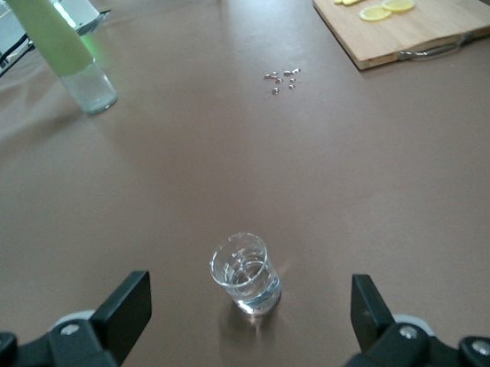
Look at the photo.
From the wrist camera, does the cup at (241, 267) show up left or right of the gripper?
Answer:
Left, I think.
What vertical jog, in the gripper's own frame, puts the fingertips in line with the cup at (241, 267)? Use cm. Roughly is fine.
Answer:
It's 7 centimeters down.
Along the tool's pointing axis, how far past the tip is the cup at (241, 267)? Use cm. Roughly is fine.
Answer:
Roughly 16 centimeters.
